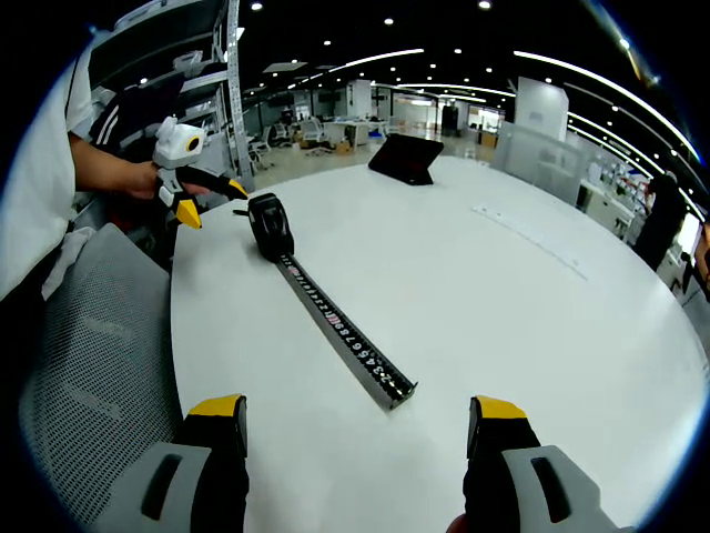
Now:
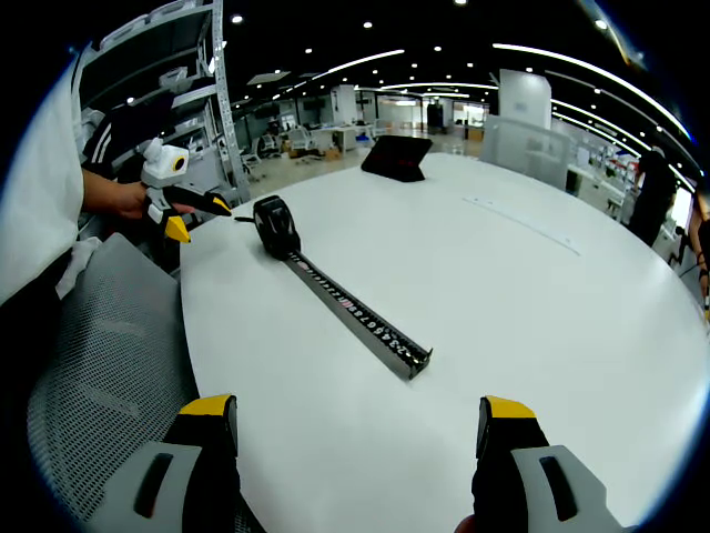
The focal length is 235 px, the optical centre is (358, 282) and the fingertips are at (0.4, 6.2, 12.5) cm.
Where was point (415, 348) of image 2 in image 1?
[400, 377]
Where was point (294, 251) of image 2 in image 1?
[286, 254]
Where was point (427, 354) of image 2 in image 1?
[412, 386]
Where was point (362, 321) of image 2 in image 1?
[347, 341]
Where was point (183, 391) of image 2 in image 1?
[165, 395]
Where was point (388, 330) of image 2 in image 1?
[374, 354]
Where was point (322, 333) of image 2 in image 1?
[305, 349]
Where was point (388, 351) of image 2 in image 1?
[371, 378]
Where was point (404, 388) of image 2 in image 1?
[385, 417]
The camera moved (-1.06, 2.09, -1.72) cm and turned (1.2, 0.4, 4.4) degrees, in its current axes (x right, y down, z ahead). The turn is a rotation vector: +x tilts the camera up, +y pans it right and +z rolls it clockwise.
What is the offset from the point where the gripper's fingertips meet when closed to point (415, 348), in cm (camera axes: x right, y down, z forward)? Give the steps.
Match in image 1: (400, 377)
Lens distortion: too large to triangulate
Estimated depth ~ 19.1 cm
Right of the camera ~ 4.9 cm
Down from the camera ~ 5.6 cm
Offset = (right, down, depth) - fingertips = (4.9, 5.6, 19.1) - (0.4, 6.2, 12.5) = (4.5, -0.6, 6.6) cm
Between the fingers? no
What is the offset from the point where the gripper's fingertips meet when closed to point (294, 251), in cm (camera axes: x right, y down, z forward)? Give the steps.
Match in image 1: (286, 254)
Lens distortion: small
Corrected for the turn = (286, 254) rotated by (-1.2, -0.4, -4.4) degrees = (283, 265)
Parallax in y = 265 - 251 = 14 px
Pixels from centre = 265 - 282 = -17 px
Depth = (focal length * move down - pixels from centre * move ahead) / parallax = (235 * 2.09 - (-17) * (-1.72)) / 14 = (491.15 - 29.24) / 14 = 461.91 / 14 = 33.0 cm
Right of the camera ~ -9.3 cm
Down from the camera ~ -4.4 cm
Offset = (right, down, depth) - fingertips = (-9.3, -4.4, 33.0) - (0.4, 6.2, 12.5) = (-9.7, -10.6, 20.5) cm
Between the fingers? no
